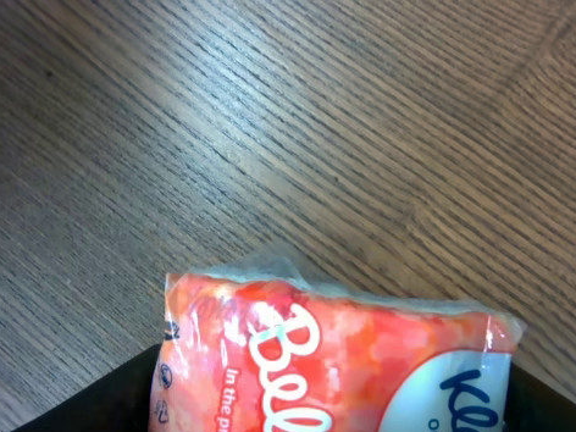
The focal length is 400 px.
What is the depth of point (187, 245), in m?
0.112
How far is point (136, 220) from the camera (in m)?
0.114
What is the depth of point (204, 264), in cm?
11.1
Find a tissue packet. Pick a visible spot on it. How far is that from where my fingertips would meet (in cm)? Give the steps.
Where the fingertips would meet: pixel (320, 363), depth ~ 9.5 cm
Tissue packet: pixel (337, 365), depth ~ 6.9 cm
Forward = object depth - fingertip depth = 6.9 - 9.5 = -2.6 cm
Right of the fingertips ~ 0.3 cm
Down from the fingertips ~ -0.9 cm
Total distance = sqrt(forward**2 + right**2 + down**2) = sqrt((-2.6)**2 + 0.3**2 + (-0.9)**2) = 2.8 cm
